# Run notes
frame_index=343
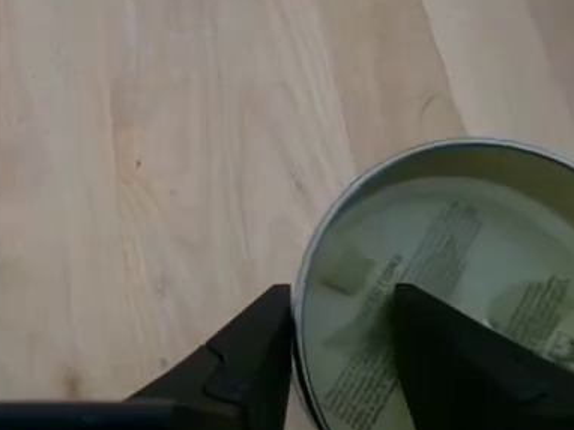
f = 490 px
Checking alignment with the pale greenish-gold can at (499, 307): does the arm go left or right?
Relative to the end effector, the pale greenish-gold can at (499, 307) falls on the right.
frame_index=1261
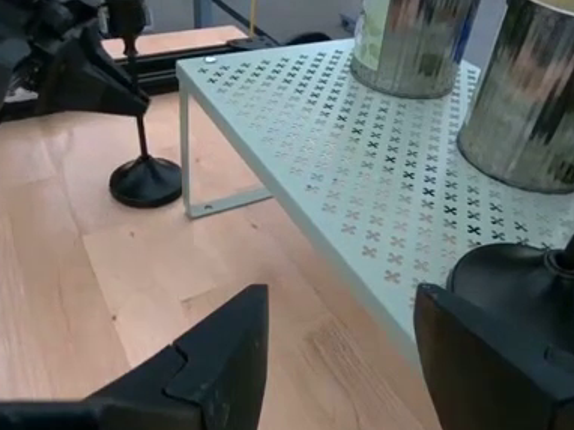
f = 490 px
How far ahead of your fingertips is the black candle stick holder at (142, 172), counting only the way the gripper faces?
Projected onto the approach axis, the distance from the fingertips to the black candle stick holder at (142, 172) comes to 326 mm.
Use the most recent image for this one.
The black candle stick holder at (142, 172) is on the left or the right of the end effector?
For alignment with the black candle stick holder at (142, 172), the direction of travel is left.
